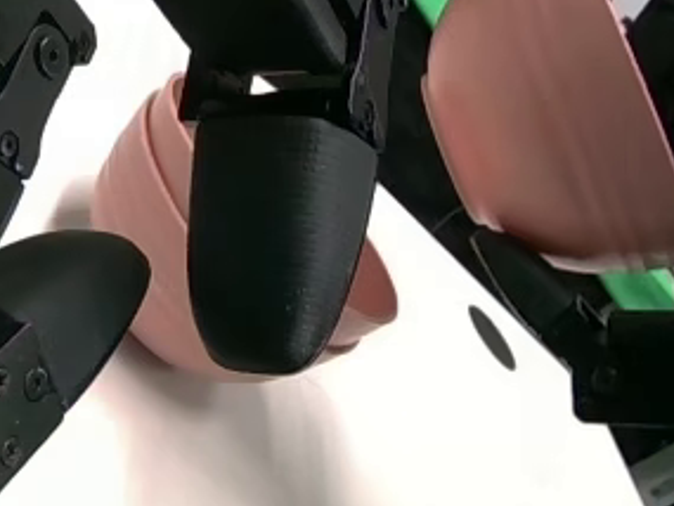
**Ranking the surface at (x=398, y=187) and the surface at (x=74, y=202) by distance from the camera, which comes out farther?**
surface at (x=398, y=187)

**For this image, determine the depth of the surface at (x=519, y=239). (Unit: centimetres) Leave out the unit.**
29.8

**Find the distance between the surface at (x=519, y=239) and the surface at (x=495, y=433). (Unit: centimetres) Leave out the unit.**
34.2

